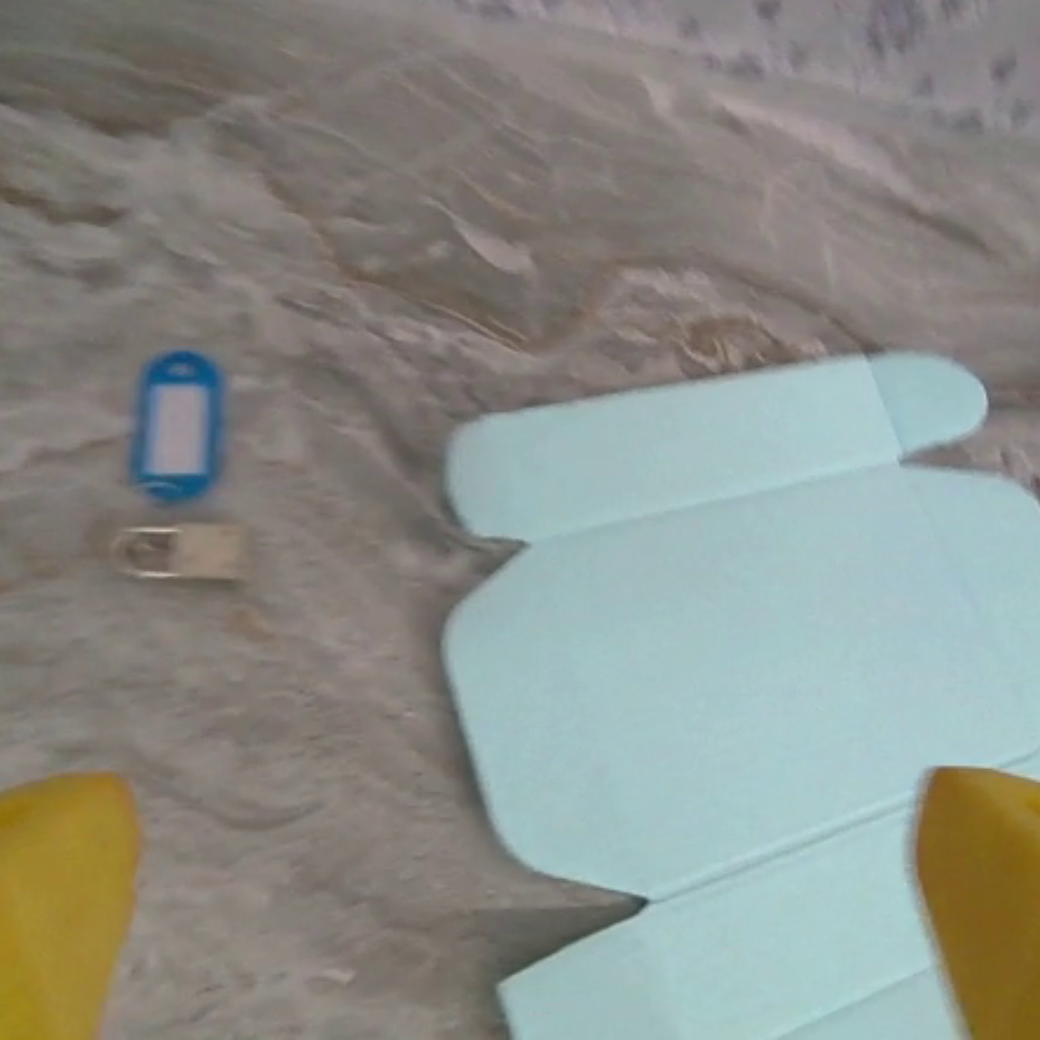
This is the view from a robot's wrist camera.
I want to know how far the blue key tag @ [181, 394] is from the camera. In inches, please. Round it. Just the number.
10
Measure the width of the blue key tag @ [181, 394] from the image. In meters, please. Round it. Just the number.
0.02
